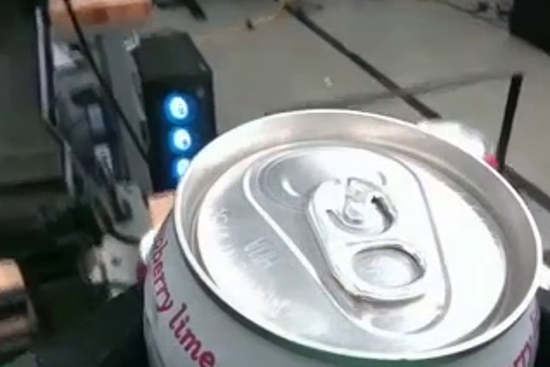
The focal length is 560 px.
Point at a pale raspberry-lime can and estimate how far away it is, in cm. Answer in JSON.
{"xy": [346, 305], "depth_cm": 7.5}
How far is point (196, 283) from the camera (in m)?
0.08
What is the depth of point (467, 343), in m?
0.07
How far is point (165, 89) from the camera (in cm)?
182.4
